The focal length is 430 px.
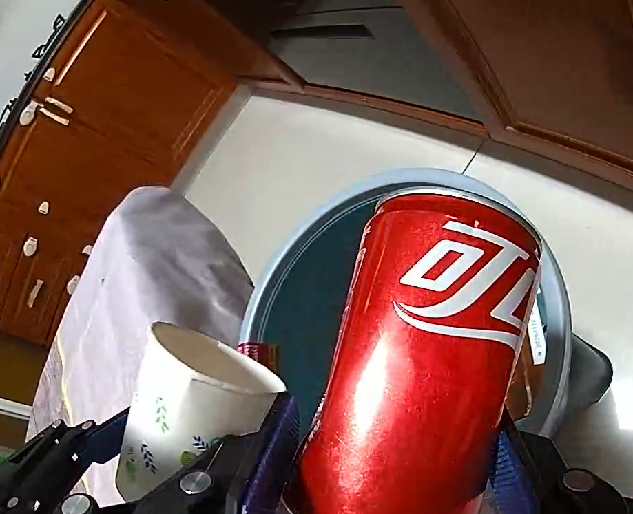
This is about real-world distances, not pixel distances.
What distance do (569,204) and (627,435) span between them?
384 mm

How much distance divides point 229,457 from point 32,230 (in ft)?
5.091

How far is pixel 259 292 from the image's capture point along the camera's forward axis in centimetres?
33.0

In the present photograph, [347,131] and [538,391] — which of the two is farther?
[347,131]

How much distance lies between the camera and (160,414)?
0.499ft

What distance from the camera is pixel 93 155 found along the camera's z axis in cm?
130.3

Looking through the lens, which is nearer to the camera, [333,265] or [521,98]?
[333,265]

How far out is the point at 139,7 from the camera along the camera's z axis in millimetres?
1110

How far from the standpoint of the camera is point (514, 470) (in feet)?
0.257

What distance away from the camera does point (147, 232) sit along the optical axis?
50.2 cm

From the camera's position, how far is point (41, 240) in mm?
1298

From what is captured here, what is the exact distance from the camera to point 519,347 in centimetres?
9.8

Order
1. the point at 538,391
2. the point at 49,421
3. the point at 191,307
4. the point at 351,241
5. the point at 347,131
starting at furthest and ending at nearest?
the point at 347,131
the point at 49,421
the point at 191,307
the point at 351,241
the point at 538,391

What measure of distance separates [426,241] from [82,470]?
193mm

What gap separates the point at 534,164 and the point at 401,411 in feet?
2.389

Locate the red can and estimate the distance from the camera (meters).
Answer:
(421, 374), 0.090 meters

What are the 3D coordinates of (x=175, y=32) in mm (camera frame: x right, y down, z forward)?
(-495, -748, 1228)

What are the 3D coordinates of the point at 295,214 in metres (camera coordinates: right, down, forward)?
(-0.054, -0.109, 1.088)
